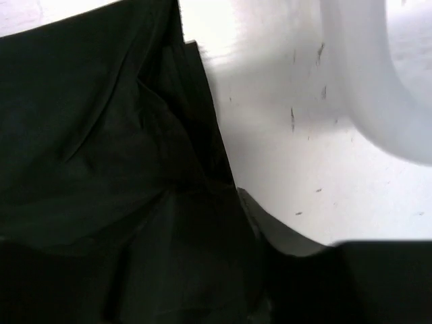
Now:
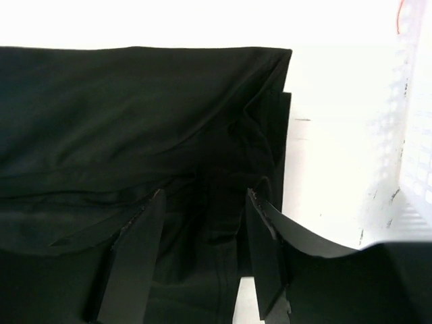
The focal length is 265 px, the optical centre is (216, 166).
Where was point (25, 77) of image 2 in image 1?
out of view
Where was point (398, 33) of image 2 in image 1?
out of view
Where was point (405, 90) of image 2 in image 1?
out of view
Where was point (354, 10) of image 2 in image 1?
out of view
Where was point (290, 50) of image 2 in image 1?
out of view
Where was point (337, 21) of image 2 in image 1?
out of view
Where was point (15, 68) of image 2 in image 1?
out of view
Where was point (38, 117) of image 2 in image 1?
out of view
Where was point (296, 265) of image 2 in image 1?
on the gripper
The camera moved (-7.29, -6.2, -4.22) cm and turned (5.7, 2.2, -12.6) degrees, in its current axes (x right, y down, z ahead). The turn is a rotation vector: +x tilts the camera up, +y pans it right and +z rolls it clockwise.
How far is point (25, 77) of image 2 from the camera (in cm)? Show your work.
Match in image 1: out of view, so can't triangulate
Estimated depth ≈ 17.3 cm
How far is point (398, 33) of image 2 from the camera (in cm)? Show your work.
Match in image 1: out of view, so can't triangulate
Estimated depth ≈ 17.8 cm
